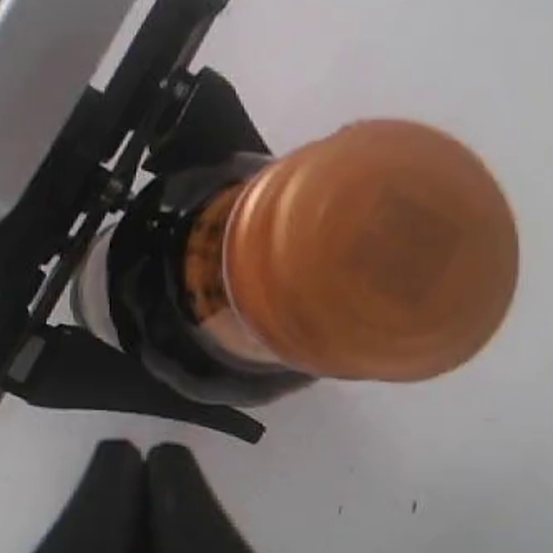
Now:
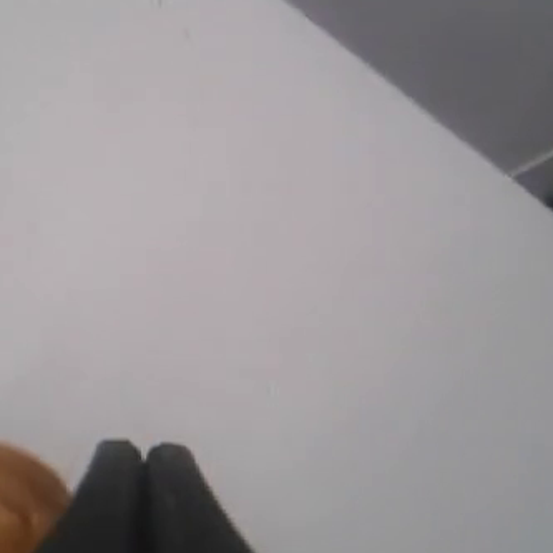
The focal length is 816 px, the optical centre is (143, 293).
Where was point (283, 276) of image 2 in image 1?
out of view
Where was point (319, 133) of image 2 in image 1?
out of view
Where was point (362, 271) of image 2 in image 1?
out of view
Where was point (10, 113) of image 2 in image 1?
out of view
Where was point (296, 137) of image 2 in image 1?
out of view
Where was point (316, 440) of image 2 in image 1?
out of view
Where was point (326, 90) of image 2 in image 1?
out of view
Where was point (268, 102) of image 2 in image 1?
out of view
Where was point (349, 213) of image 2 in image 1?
out of view
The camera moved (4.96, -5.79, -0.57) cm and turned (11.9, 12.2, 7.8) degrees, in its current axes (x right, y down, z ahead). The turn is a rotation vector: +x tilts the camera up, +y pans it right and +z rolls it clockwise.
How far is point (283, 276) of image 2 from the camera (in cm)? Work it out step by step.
Match in image 1: out of view, so can't triangulate
Depth by eye ≈ 45.9 cm
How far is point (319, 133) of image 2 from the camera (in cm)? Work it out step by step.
Match in image 1: out of view, so can't triangulate
Depth by eye ≈ 49.7 cm
